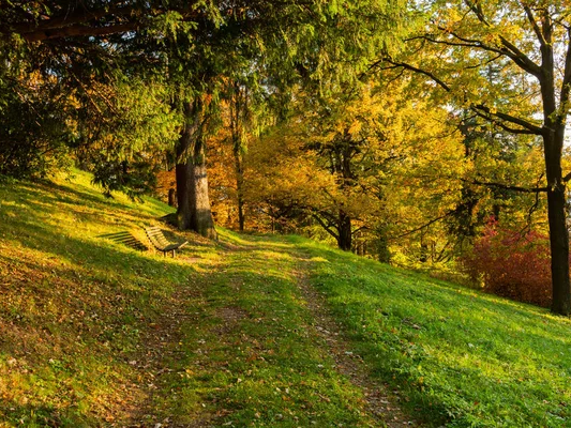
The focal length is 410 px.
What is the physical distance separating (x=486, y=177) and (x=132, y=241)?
11.6 meters

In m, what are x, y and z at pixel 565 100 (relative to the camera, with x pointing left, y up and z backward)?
(-8.28, 3.38, -12.18)

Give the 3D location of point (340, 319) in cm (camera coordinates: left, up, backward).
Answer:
(-106, -206, -796)

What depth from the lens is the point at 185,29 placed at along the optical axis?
4.49m

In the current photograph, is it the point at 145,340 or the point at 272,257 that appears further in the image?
the point at 272,257

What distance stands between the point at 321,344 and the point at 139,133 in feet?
16.2

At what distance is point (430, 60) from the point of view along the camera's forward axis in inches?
512

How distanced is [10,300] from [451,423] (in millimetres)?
5684

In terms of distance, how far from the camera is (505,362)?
700 cm

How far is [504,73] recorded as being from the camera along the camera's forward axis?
15207 mm

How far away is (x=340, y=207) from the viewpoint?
2032 cm

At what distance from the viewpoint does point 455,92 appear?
11.9 m

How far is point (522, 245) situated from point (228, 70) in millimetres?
12658

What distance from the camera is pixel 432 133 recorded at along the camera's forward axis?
2003cm

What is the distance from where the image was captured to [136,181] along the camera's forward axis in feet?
34.1

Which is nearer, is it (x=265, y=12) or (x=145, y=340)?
(x=265, y=12)

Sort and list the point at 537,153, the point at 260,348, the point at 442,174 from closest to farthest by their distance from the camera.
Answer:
the point at 260,348, the point at 442,174, the point at 537,153

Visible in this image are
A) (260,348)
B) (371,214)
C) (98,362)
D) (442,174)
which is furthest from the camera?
(371,214)

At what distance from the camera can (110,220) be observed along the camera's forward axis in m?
12.0

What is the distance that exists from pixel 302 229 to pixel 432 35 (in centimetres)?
1893

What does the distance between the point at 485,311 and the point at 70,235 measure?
10735 millimetres

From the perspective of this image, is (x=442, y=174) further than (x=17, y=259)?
Yes

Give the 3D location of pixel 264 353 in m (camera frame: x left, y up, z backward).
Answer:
(0.31, -2.02, -5.88)
